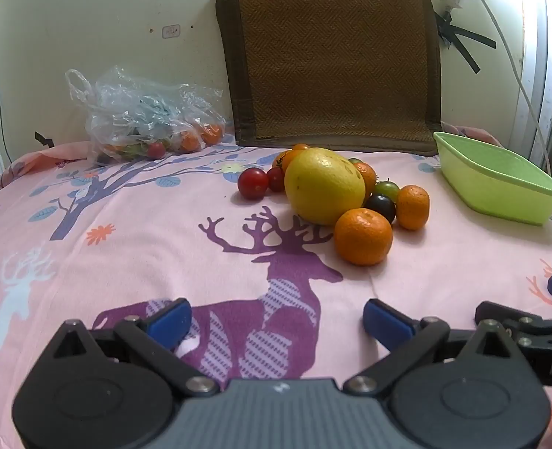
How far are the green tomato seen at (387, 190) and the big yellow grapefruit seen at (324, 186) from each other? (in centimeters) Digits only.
8.0

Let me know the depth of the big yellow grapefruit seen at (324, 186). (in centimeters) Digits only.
18.8

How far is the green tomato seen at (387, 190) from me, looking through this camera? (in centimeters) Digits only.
23.2

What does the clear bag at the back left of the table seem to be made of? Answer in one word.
Plastic

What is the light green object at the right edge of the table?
It is a light green bowl or basin.

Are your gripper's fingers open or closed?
The gripper's fingers are open, with a gap between them.

